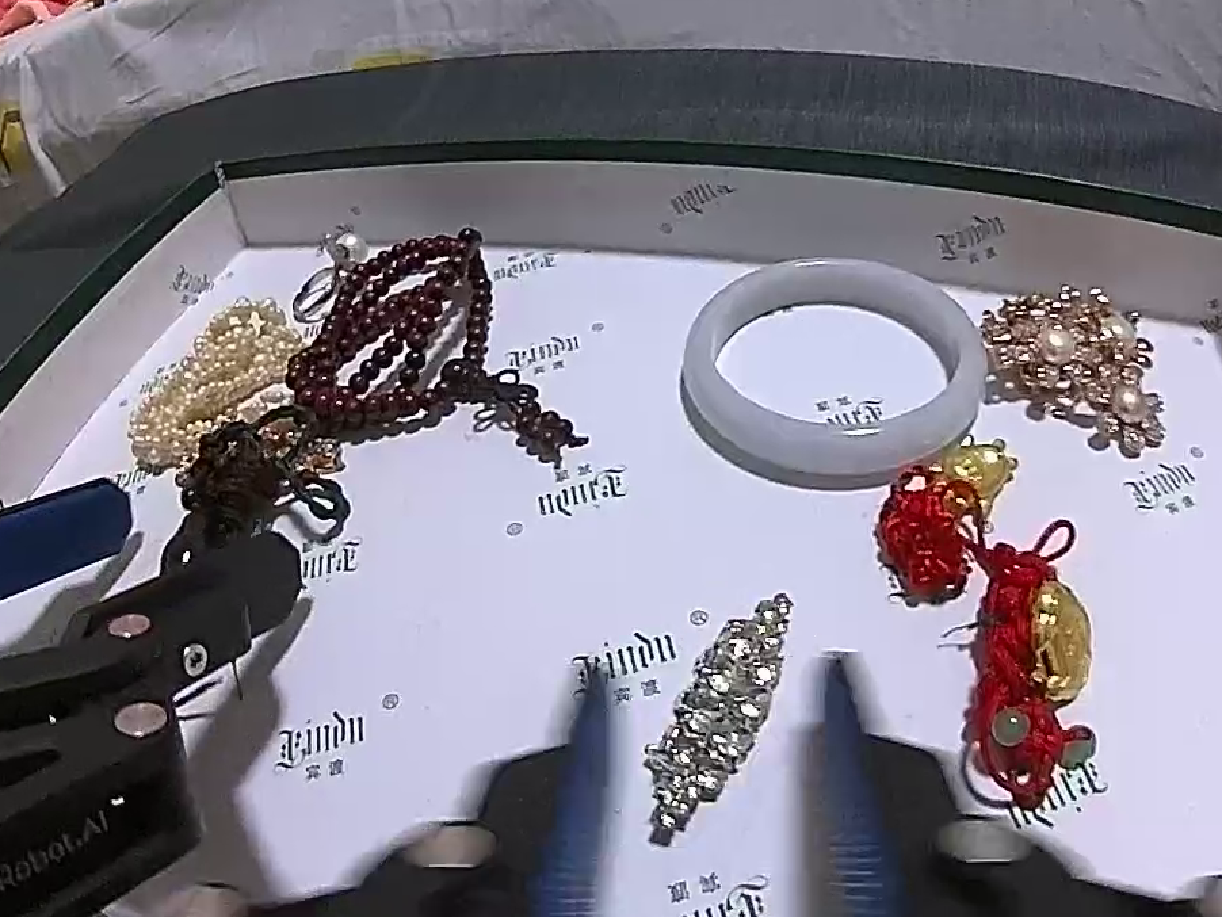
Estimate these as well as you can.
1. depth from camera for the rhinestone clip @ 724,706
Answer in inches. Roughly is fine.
5
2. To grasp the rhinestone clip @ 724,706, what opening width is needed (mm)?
15
